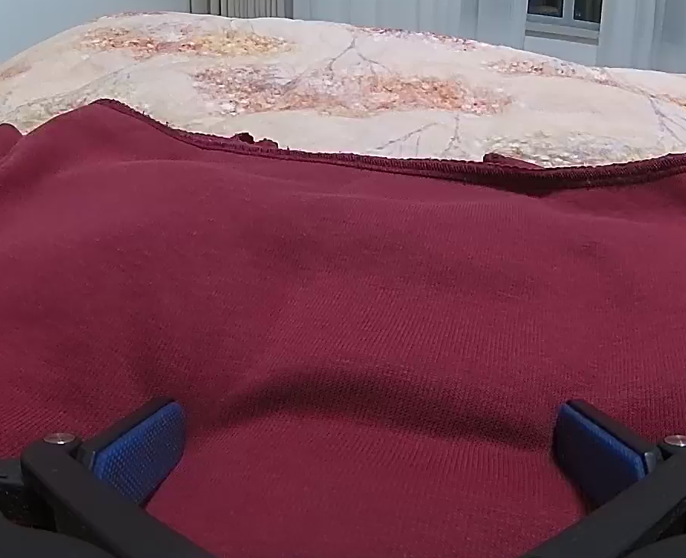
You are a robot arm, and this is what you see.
Q1. Say the depth of the dark red garment near (x=364, y=296).
A) 17.3 cm B) 36.6 cm
A1. A)

Q2. which one is more distant the floral bedspread near (x=441, y=89) or pixel (x=262, y=329)
A) the floral bedspread near (x=441, y=89) B) pixel (x=262, y=329)
A2. A)

Q3. Measured from the camera, is pixel (x=527, y=278) farther than pixel (x=100, y=553)?
A) No B) Yes
A3. B)

